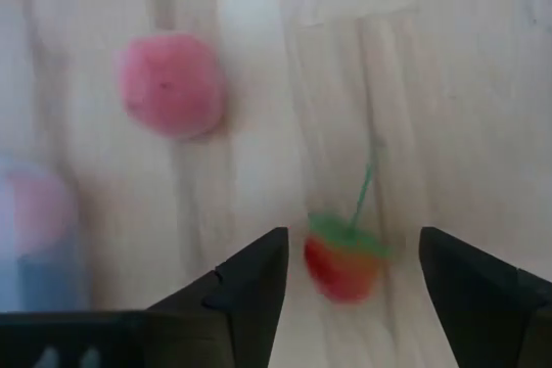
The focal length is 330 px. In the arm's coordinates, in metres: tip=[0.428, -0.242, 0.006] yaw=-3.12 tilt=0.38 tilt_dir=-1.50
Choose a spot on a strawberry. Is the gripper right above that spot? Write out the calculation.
Strawberry: pixel (341, 270)
Spot straight below the gripper: (356, 242)
Offset right in the picture ~ -0.005 m
Offset up in the picture ~ -0.010 m
Picture right, in the arm's axes = (cos(yaw), sin(yaw)) = (cos(-3.12), sin(-3.12)) = (-1.000, -0.022)
Picture up, in the arm's axes = (-sin(yaw), cos(yaw)) = (0.022, -1.000)
Move = offset right * picture right + offset up * picture up = -0.005 * (-1.000, -0.022) + (-0.010) * (0.022, -1.000) = (0.005, 0.010) m
Target = tip + move = (0.428, -0.242) + (0.005, 0.010) = (0.433, -0.232) m
Length of the move = sqrt(0.005**2 + 0.010**2) = 0.011 m
Lined up (within 0.02 m)? 0.011 < 0.02, so yes
